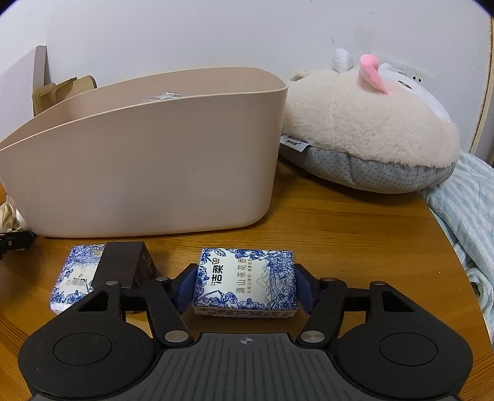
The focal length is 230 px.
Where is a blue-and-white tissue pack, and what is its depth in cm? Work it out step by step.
Pixel: (239, 283)
Opposite edges: (196, 281), (294, 285)
Size in pixels = √((294 - 196)² + (285 - 281)²) = 98 px
True size ≈ 5.5 cm
Depth = focal length · true size / size in pixels = 230 · 5.5 / 98 = 12.9 cm
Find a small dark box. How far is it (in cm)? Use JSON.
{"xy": [127, 263], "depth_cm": 13.6}
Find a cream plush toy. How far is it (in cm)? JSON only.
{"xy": [376, 133], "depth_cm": 16.5}
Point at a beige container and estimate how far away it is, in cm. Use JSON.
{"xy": [103, 163], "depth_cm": 12.8}
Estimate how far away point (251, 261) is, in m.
0.133
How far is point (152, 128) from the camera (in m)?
0.118
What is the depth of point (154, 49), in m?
0.357
